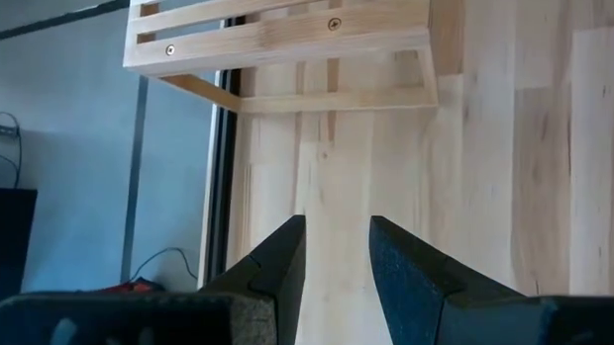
How far off is point column 409, row 195 from whoever took this picture?
Answer: About 0.33 m.
Is point column 58, row 32 or point column 133, row 267 the nearer one?
Answer: Point column 133, row 267.
what depth is point column 138, row 221 at
Answer: About 1.72 m.
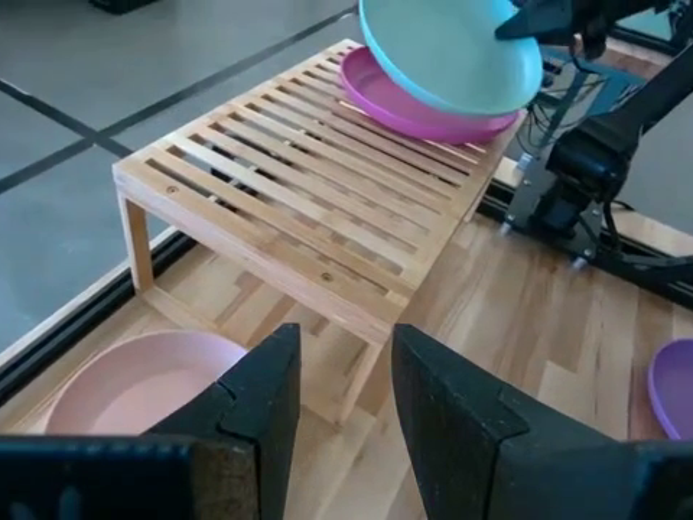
How far off is point column 55, row 97 from whoever took this picture?
Answer: About 2.18 m.
Is point column 293, row 494 or point column 588, row 22 the nearer one?
Answer: Point column 293, row 494.
what depth is point column 657, row 176 at
Answer: About 2.66 m.
